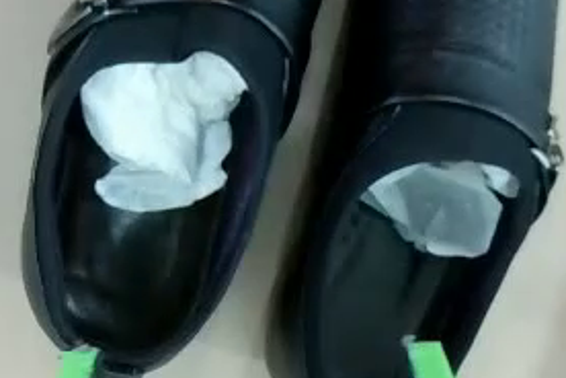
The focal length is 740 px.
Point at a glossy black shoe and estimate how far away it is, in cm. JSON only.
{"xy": [446, 50], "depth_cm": 23.0}
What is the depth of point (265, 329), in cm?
31.9
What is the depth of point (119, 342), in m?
0.236
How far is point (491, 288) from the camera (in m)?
0.246
